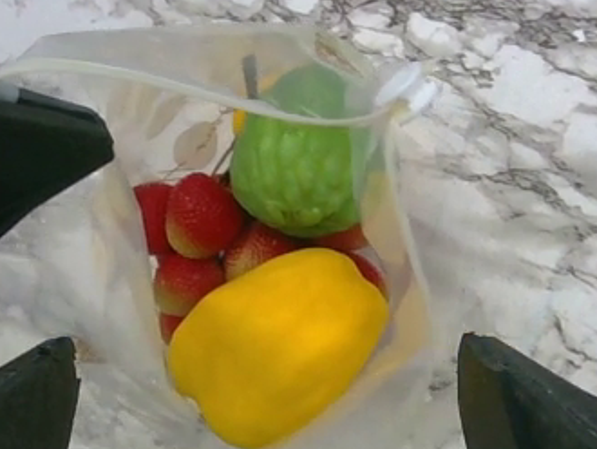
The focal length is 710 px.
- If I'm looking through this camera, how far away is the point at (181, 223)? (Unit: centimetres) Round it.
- 33 centimetres
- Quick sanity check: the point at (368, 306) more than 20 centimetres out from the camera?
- yes
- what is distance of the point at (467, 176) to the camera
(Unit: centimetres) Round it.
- 41 centimetres
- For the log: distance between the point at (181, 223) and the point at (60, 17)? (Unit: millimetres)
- 270 millimetres
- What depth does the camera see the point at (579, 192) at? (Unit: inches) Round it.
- 15 inches
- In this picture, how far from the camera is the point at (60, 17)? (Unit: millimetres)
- 519 millimetres
